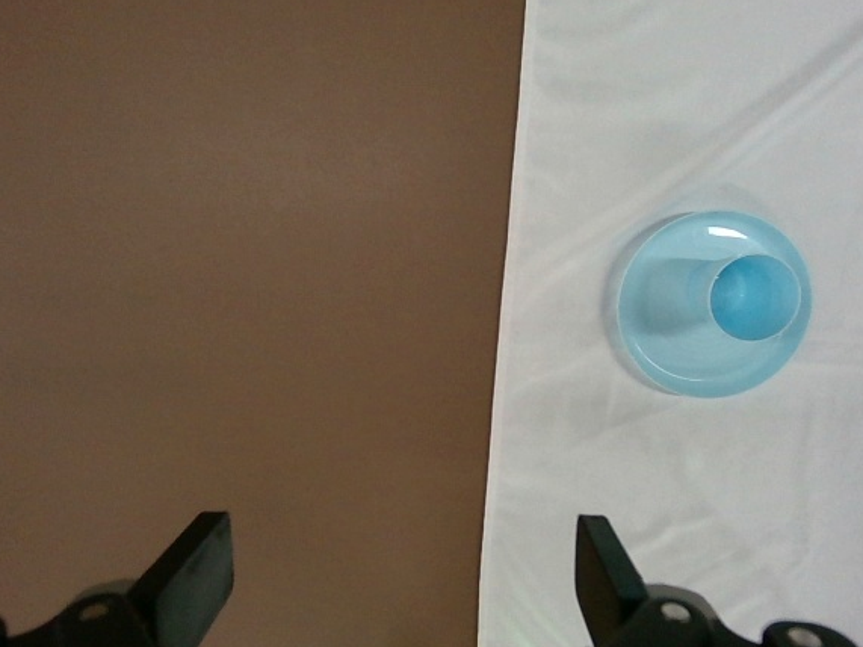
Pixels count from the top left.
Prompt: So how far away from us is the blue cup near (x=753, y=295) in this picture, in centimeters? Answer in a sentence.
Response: The blue cup near (x=753, y=295) appears at a camera distance of 53.0cm.

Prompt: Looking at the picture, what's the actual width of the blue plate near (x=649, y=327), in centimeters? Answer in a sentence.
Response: Measured across, the blue plate near (x=649, y=327) comes to 18.9cm.

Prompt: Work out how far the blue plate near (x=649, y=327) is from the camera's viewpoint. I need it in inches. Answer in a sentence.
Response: The distance between the lens and the blue plate near (x=649, y=327) is 22.9in.

